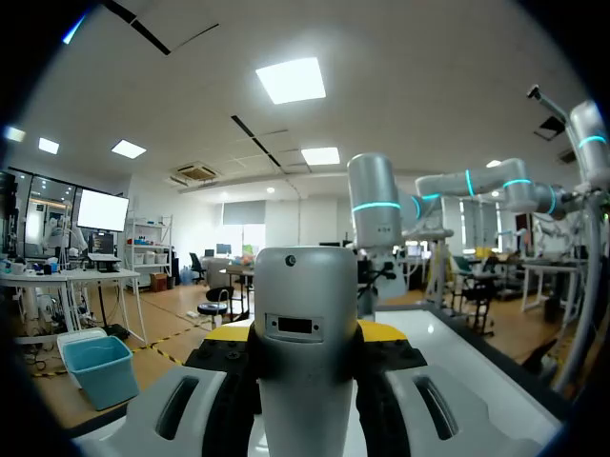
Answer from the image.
pixel 145,224 camera range (centimeters): 339
3D dist pixel 277,173 to the probe @ 307,325 (centimeters): 433
nearer item, pixel 277,173 vs the probe @ 307,325: probe @ 307,325
measured depth of pixel 192,143 (centimeters): 256
depth order pixel 373,227 vs pixel 446,267 - farther: pixel 446,267
d(pixel 446,267, pixel 145,224) (centimeters): 552
direct distance pixel 373,227–pixel 213,122 (centimeters): 271
